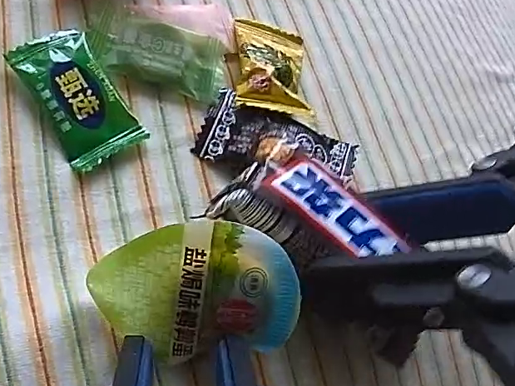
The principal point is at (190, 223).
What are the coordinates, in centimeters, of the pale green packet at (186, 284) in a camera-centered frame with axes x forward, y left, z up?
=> (11.4, -0.1, -1.4)
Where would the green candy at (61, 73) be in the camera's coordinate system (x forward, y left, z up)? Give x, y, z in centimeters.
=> (14.3, 3.6, 4.3)
